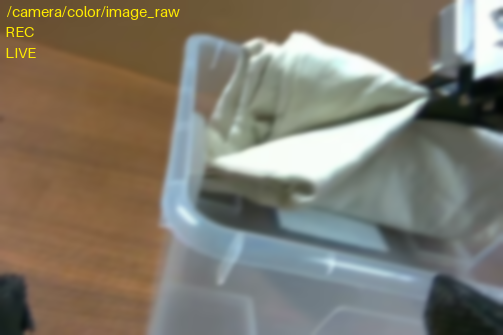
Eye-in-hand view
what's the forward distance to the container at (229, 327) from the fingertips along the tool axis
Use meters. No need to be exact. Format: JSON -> {"answer_m": 0.08}
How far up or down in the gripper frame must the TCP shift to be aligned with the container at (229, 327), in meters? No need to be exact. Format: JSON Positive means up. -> {"up_m": -0.10}
